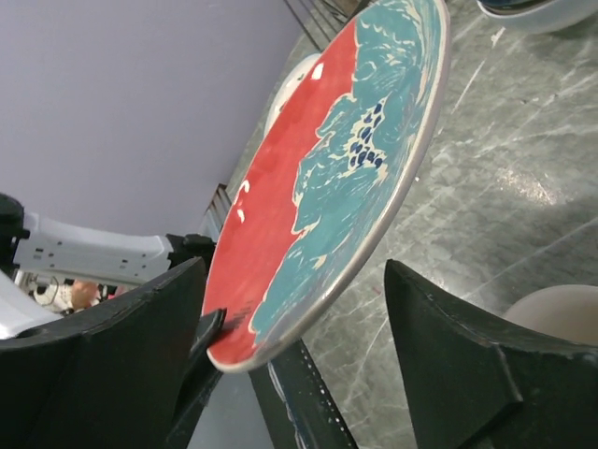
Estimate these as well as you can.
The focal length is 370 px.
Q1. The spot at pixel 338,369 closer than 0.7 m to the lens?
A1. Yep

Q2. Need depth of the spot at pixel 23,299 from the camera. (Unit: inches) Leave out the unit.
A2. 14

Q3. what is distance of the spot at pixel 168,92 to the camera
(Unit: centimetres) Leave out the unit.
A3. 76

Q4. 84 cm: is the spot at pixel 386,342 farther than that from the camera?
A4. Nope

